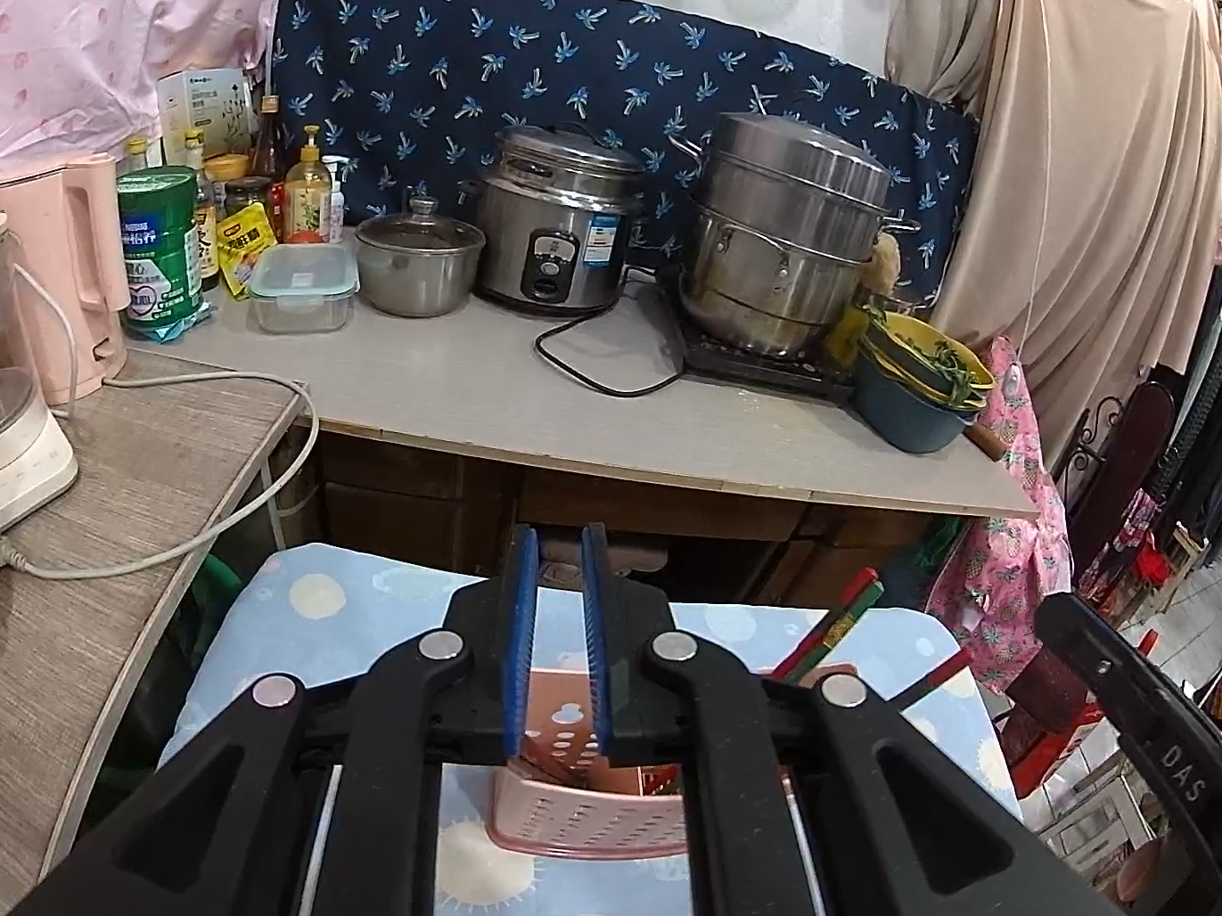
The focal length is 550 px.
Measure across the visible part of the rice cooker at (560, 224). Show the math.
Physical size ≈ 22.9 cm
Endpoints: (477, 208), (628, 238)
Apparent size = √((628 − 477)² + (238 − 208)²) = 154 px
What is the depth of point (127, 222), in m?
0.465
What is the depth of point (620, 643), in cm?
8.0
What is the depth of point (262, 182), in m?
0.717
